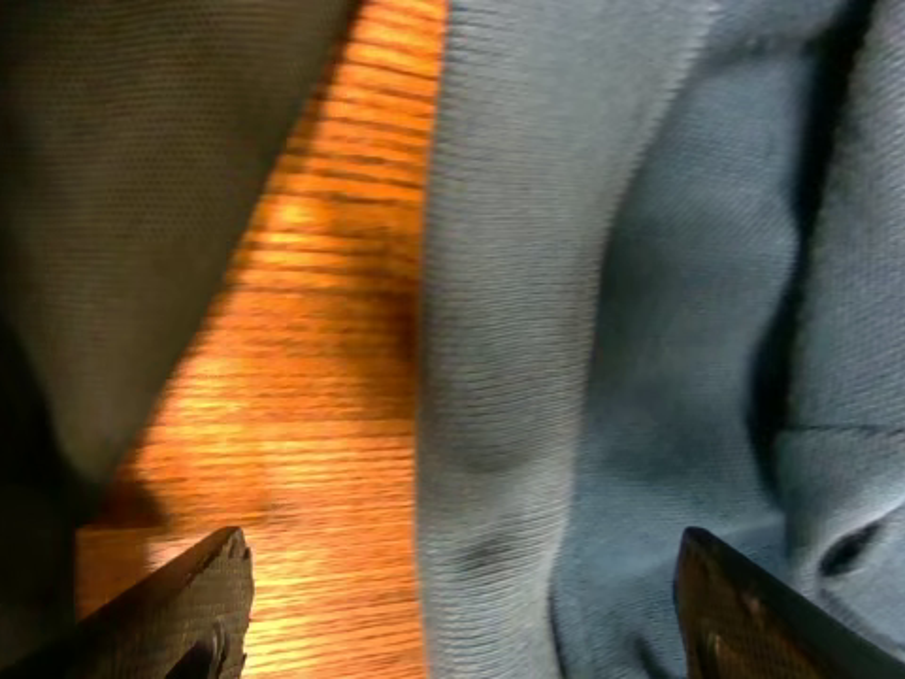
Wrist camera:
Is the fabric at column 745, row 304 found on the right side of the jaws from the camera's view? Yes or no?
yes
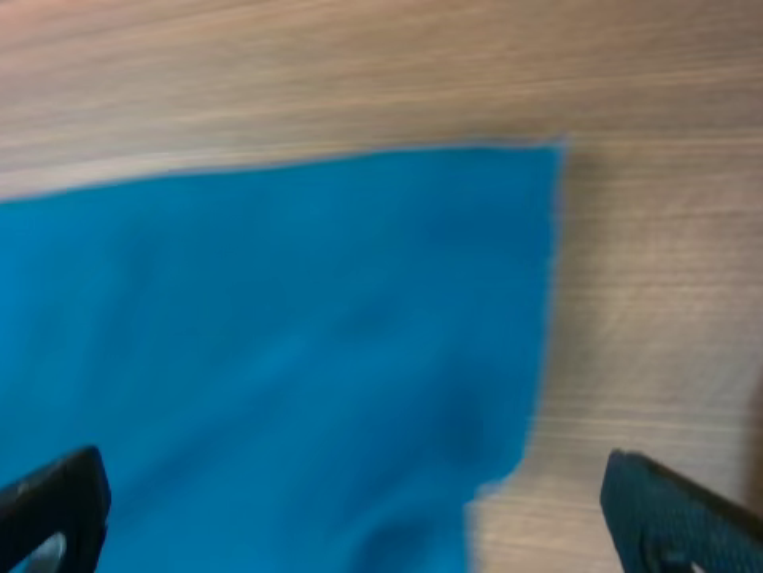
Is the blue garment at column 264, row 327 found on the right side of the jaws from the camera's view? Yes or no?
no
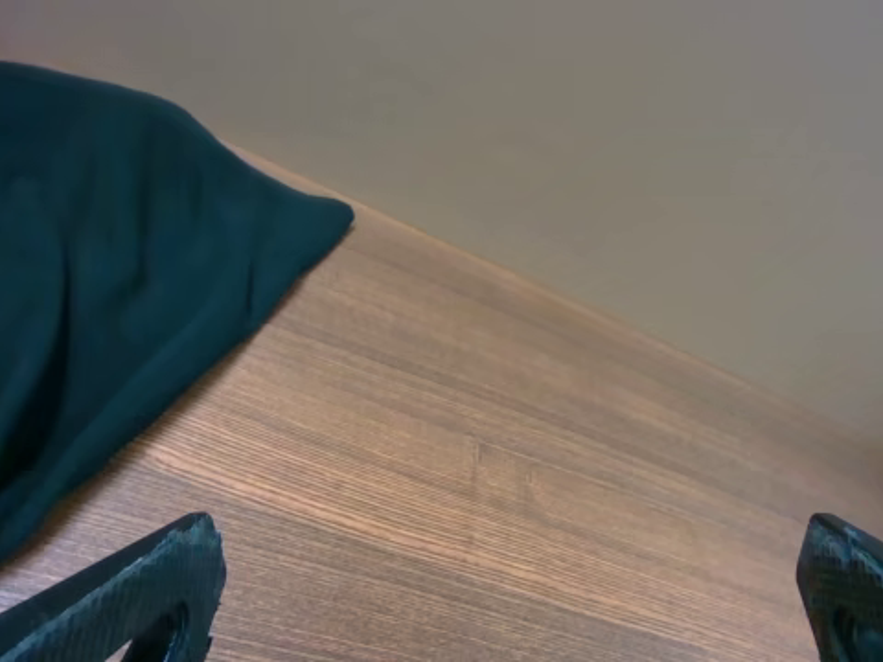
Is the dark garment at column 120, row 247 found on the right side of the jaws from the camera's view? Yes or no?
no
